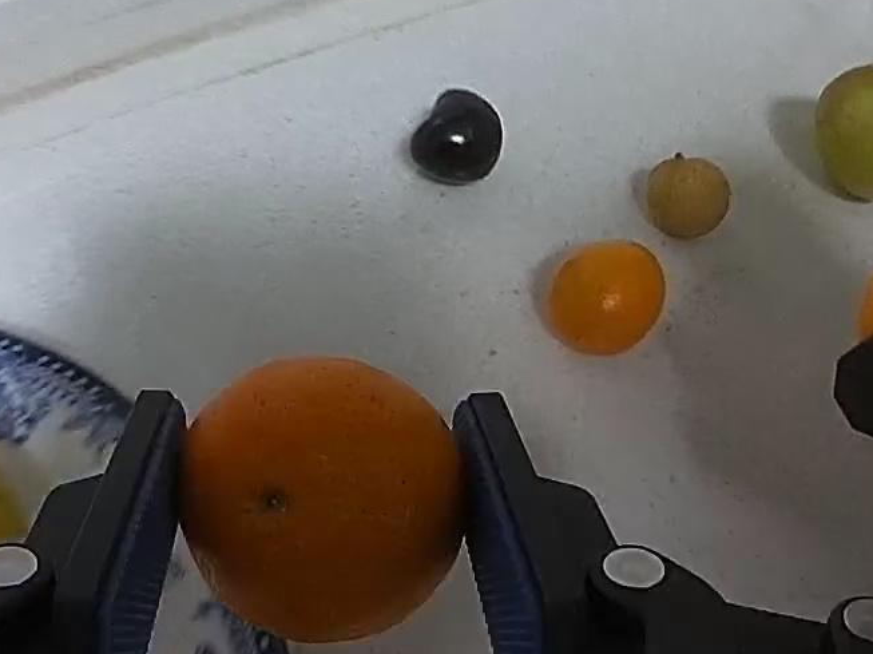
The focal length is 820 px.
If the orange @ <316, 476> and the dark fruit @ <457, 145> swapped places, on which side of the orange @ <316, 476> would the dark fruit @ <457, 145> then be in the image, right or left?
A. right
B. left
B
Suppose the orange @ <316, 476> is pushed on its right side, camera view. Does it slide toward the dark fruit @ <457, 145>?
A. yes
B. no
B
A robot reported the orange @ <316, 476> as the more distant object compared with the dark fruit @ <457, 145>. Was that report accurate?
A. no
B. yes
A
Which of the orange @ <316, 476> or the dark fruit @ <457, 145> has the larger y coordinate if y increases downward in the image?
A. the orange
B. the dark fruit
A
